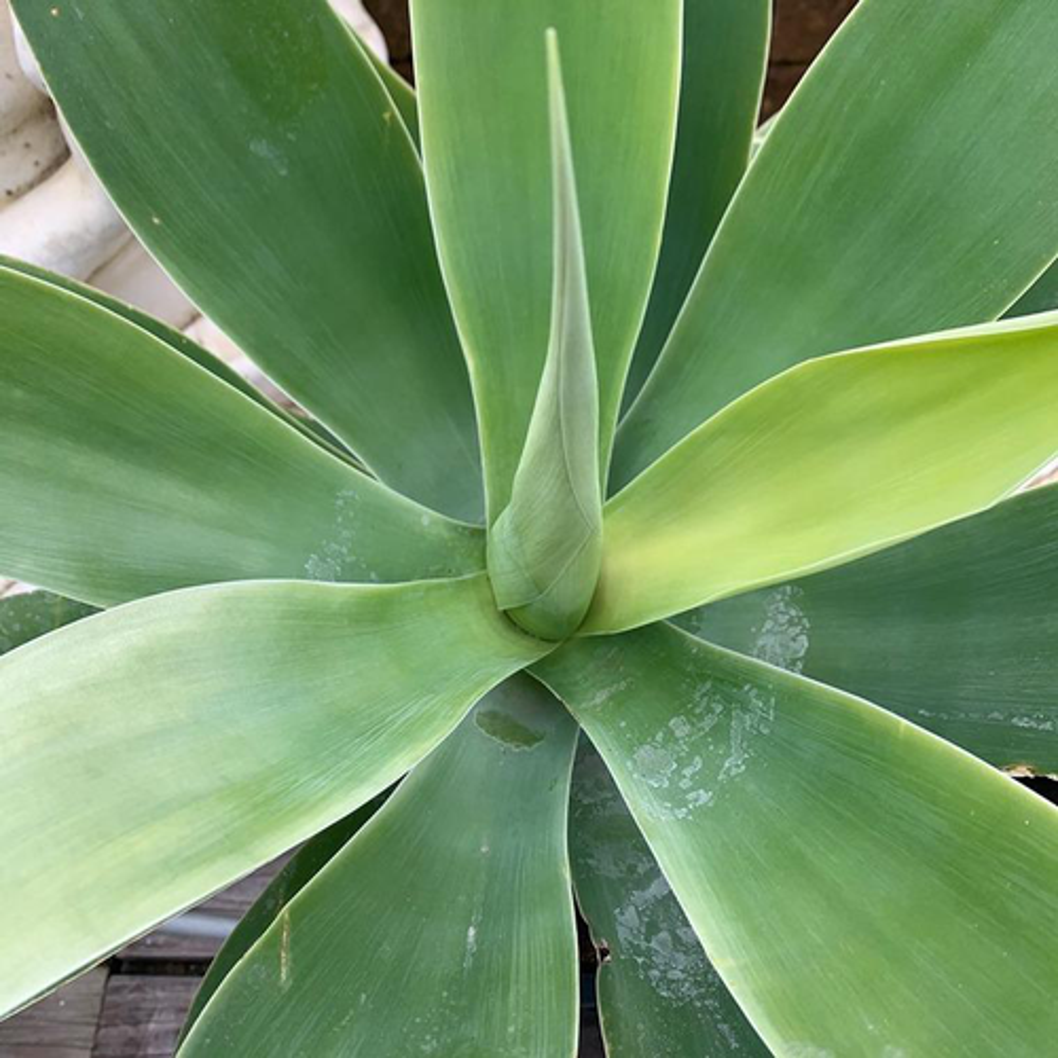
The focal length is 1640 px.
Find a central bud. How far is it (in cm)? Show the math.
Position in the image: (557, 439)
Endpoints: (544, 637), (553, 32)
Apparent size = √((553 - 544)² + (637 - 32)²) = 605 px
True size ≈ 25.0 cm
Depth = focal length · true size / apparent size = 1640 · 25.0 / 605 = 67.8 cm
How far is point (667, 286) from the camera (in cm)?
88.8
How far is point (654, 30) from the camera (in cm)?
71.5
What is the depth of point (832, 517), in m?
0.645
